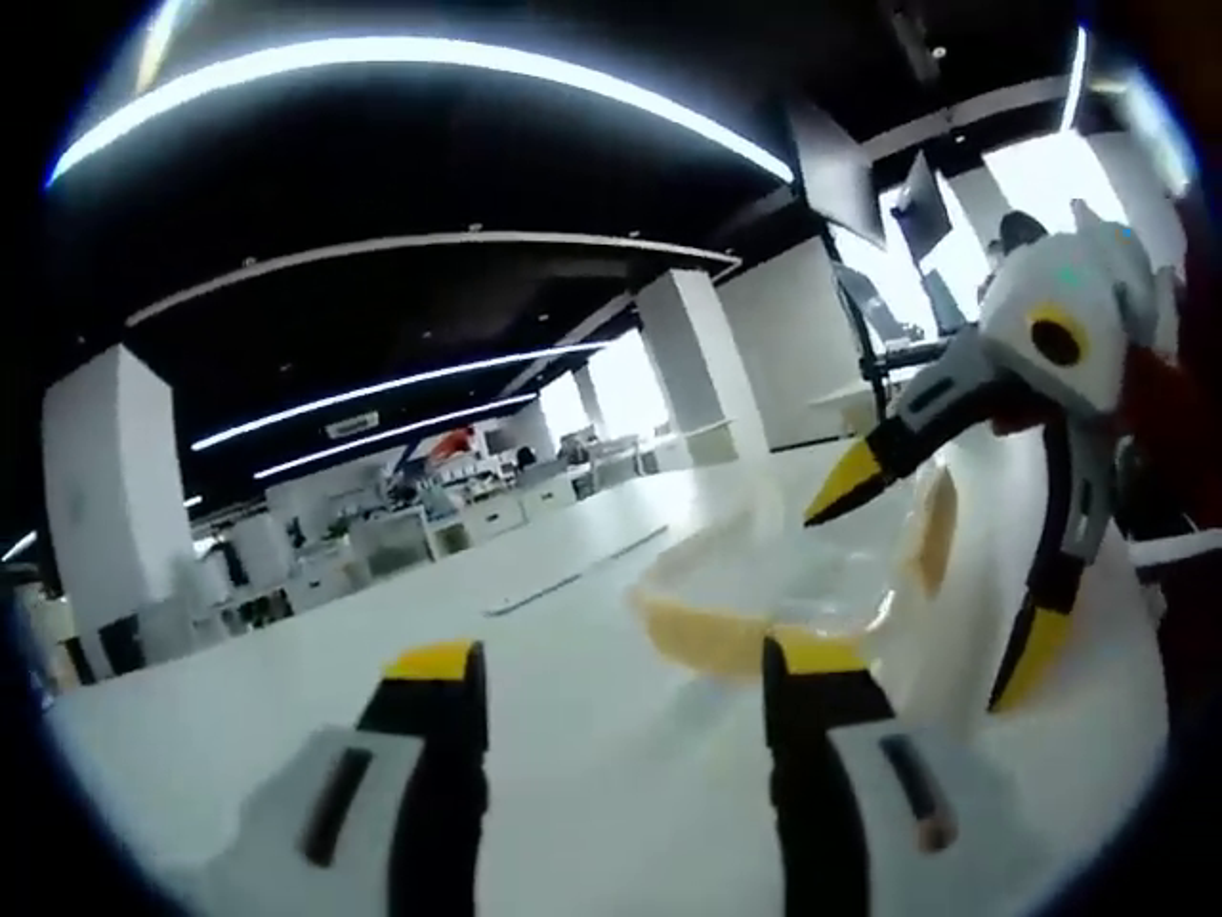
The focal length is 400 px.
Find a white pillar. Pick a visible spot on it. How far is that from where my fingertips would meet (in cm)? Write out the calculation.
Where the fingertips would meet: at (610, 610), depth ~ 12.4 cm
White pillar: at (701, 373), depth ~ 460.4 cm
Forward = object depth - fingertip depth = 460.4 - 12.4 = 448.0 cm
Right of the fingertips ~ 98.5 cm
Down from the fingertips ~ -102.2 cm
Distance = sqrt(forward**2 + right**2 + down**2) = sqrt(448.0**2 + 98.5**2 + (-102.2)**2) = 469.9 cm
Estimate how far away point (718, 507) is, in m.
0.641
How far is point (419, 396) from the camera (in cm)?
566.9
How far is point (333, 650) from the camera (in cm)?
42.7
